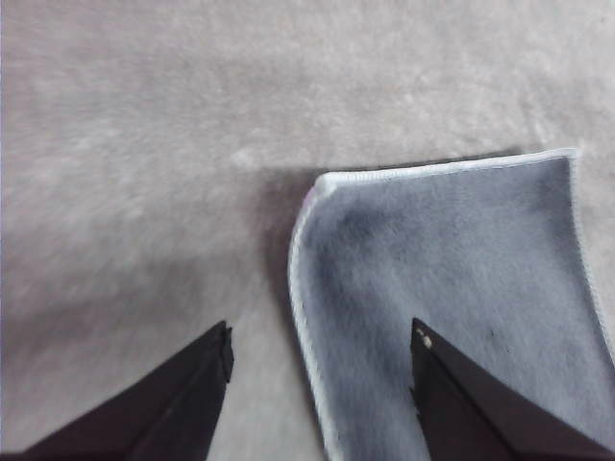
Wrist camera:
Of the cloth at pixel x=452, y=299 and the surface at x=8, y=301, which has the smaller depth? The surface at x=8, y=301
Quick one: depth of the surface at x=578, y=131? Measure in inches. Around 14.6in
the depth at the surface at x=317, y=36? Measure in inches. Around 9.7in
